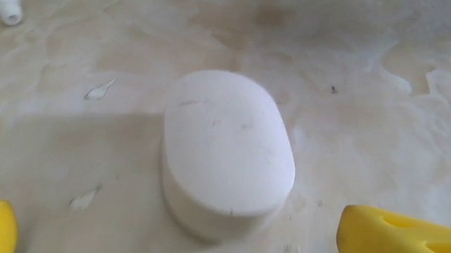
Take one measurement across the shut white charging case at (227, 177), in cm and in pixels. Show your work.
True size ≈ 5.8 cm
Endpoints: (227, 71), (227, 238)
Size in pixels = 238 - 71 = 167 px
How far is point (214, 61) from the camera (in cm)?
17.5
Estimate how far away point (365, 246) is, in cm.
7.9
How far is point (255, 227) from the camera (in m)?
0.102
